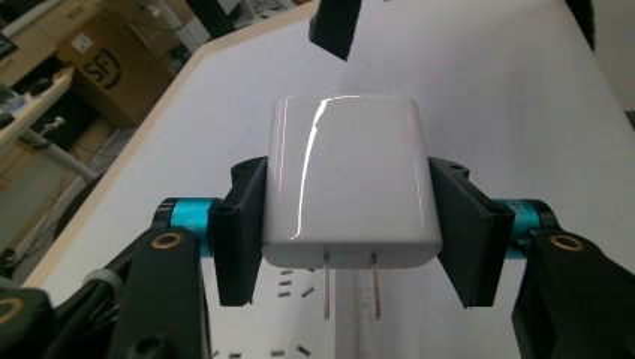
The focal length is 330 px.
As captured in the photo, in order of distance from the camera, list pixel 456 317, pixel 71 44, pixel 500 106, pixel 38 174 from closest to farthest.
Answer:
pixel 456 317 < pixel 500 106 < pixel 38 174 < pixel 71 44

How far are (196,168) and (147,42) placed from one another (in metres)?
3.180

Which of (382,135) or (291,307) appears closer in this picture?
(382,135)

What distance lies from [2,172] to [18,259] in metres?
0.566

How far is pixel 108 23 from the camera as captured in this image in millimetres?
2666

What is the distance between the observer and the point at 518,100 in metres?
0.227

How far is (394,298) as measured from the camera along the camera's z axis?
0.180 metres

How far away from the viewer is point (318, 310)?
16.3cm

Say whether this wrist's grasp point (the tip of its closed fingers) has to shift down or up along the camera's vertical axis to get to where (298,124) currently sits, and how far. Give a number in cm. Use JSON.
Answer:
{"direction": "up", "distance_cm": 2.3}

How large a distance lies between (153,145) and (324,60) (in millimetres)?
255

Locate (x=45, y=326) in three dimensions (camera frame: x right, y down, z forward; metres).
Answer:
(-0.045, 0.025, 0.054)

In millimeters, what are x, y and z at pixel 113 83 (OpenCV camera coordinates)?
(-1686, -798, 2658)

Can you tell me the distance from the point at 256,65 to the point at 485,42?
0.969ft

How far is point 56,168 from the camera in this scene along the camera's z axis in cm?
220.8

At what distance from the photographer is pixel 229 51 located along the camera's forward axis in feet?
1.798

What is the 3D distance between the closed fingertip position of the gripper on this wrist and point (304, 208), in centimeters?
3.6

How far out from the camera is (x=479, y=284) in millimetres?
69

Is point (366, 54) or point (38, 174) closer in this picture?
point (366, 54)

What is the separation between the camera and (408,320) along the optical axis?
0.170 meters

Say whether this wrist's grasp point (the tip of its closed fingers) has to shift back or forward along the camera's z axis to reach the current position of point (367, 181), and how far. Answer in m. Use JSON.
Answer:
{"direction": "back", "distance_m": 0.030}

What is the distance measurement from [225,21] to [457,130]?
1563mm

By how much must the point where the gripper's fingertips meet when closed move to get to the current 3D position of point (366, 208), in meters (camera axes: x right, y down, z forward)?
(0.002, 0.000, -0.034)

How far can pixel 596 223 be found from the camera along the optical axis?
6.32 inches

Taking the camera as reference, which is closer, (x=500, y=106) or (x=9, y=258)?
(x=500, y=106)

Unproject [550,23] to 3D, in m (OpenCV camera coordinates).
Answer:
(0.189, -0.127, 0.262)

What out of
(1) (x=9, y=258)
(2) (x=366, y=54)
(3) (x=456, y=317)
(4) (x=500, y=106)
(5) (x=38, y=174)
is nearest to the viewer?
(3) (x=456, y=317)

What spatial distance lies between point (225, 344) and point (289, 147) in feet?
0.440
